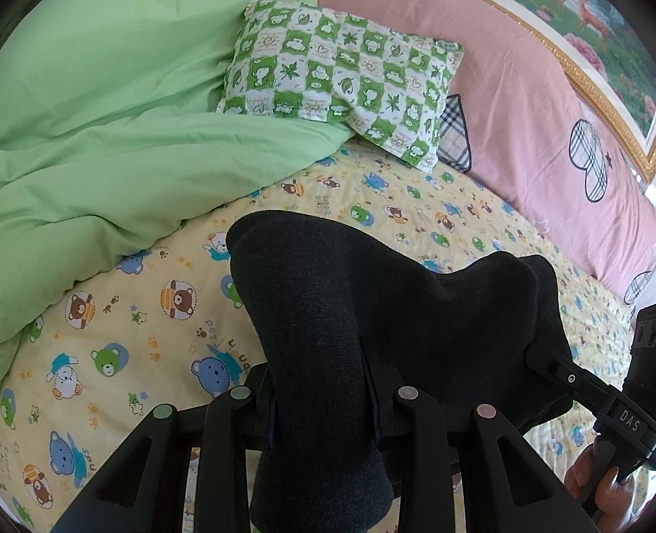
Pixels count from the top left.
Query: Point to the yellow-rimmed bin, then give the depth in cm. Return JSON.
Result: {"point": null, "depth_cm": null}
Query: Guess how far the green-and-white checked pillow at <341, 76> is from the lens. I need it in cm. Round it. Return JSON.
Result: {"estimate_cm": 28}
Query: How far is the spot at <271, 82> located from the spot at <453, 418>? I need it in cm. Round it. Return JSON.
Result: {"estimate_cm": 37}
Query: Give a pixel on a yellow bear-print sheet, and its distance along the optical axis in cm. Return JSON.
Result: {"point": [115, 329], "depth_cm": 14}
